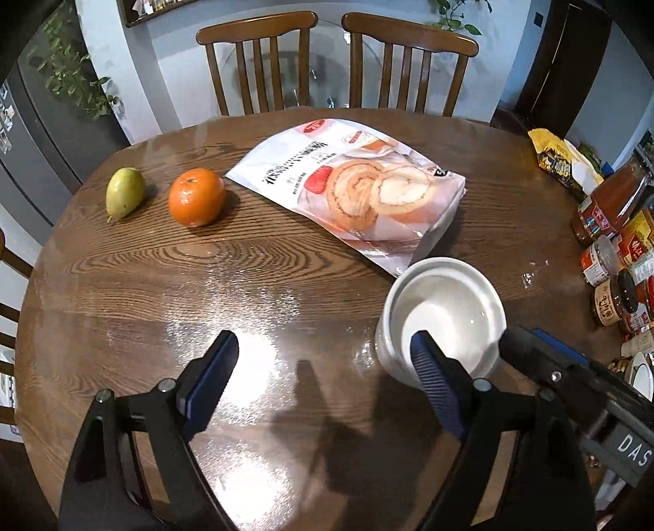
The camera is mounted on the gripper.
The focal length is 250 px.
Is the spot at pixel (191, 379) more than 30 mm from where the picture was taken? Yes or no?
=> yes
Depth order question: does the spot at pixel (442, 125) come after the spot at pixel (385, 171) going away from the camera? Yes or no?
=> yes
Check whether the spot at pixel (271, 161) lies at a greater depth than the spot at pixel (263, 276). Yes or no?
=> yes
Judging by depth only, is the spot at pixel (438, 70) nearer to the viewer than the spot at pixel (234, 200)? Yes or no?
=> no
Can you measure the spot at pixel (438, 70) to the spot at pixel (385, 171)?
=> 1174 mm
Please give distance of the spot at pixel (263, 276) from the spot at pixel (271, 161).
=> 133 mm
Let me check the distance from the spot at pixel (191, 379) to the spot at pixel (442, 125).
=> 446 mm
